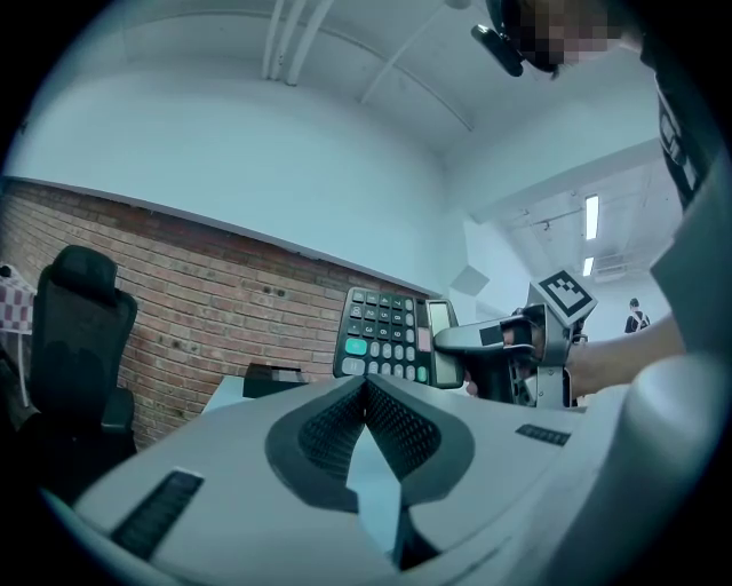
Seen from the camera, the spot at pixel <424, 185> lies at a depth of 54 inches.
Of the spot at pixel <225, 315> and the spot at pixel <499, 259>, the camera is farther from the spot at pixel <499, 259>.
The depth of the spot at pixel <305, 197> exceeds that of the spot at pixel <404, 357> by 24 inches.
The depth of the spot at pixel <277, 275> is 32 inches.
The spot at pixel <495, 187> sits 42 inches from the camera.
